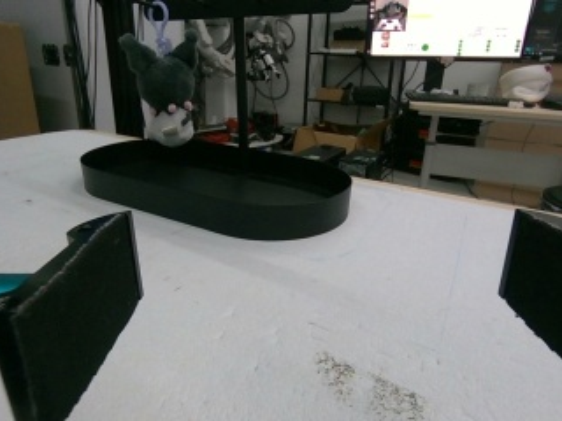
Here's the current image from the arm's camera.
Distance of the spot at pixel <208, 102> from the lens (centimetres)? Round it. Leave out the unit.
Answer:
318
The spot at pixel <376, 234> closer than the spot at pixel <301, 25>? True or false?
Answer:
True.
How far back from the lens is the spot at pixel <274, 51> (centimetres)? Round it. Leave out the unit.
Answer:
299
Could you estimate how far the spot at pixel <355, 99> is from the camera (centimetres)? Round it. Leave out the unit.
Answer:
290
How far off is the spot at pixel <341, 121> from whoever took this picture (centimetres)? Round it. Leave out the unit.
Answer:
333
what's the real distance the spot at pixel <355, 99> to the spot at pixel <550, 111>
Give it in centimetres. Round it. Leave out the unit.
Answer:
176
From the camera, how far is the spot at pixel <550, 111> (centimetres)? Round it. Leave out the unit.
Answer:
125
